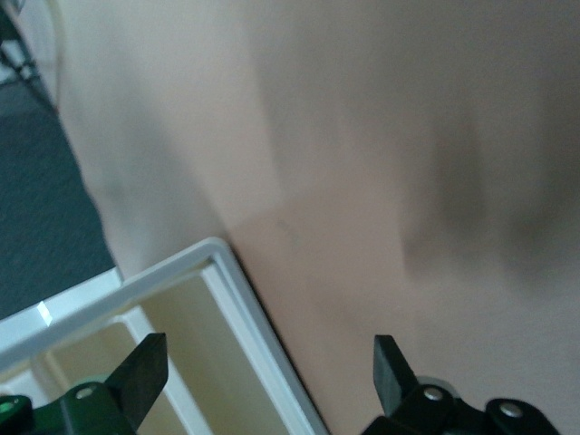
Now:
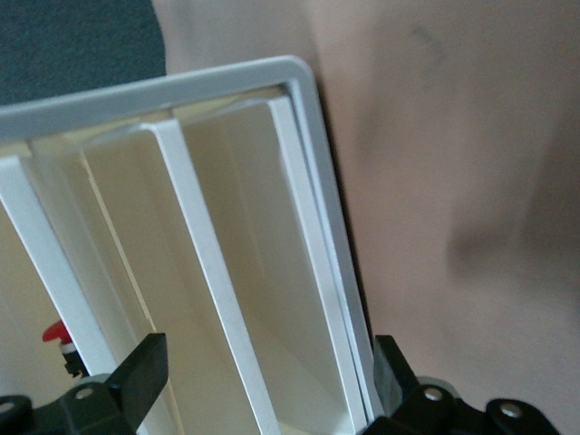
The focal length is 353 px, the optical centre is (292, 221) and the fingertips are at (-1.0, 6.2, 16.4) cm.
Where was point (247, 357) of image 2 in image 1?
out of view
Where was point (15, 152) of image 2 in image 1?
[29, 366]
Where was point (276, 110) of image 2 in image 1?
[208, 275]
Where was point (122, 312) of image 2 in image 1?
out of view
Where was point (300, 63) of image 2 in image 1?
[217, 242]
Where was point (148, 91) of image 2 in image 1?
[115, 296]
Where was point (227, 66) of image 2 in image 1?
[168, 260]
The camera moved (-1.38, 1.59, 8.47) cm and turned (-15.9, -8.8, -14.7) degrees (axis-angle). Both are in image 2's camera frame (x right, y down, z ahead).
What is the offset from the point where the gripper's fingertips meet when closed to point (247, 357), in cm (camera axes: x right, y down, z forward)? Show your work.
Match in image 1: out of view, so can't triangulate
Estimated depth ≈ 20.3 cm
Right of the camera = (x − centre x) × depth / focal length = (247 − 292) × 20.3 / 353 = -2.6 cm
Down from the camera = (y − centre y) × depth / focal length = (357 − 221) × 20.3 / 353 = 7.8 cm
Offset = (right, down, depth) − fingertips = (-2.6, 7.8, 20.3) − (-1.0, 6.2, 16.4) = (-1.6, 1.6, 3.9) cm
Between the fingers? no
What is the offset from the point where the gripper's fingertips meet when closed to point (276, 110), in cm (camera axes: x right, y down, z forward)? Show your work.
Match in image 1: (208, 275)
Lens distortion: small
With the camera's turn undone = (208, 275) rotated by (15.9, 8.8, 14.7) degrees = (265, 161)
Parallax in y = 161 − 110 = 51 px
Pixels from centre = 161 − 221 = -60 px
Depth = (focal length × move down − pixels from centre × move ahead) / parallax = (353 × 1.59 − (-60) × 8.47) / 51 = (561.27 − (-508.2)) / 51 = 1069.47 / 51 = 21.0 cm
Right of the camera = (x − centre x) × depth / focal length = (276 − 292) × 21.0 / 353 = -1.0 cm
Down from the camera = (y − centre y) × depth / focal length = (110 − 221) × 21.0 / 353 = -6.6 cm
Offset = (right, down, depth) − fingertips = (-1.0, -6.6, 21.0) − (-1.0, 6.2, 16.4) = (0.0, -12.8, 4.6) cm
Between the fingers? no
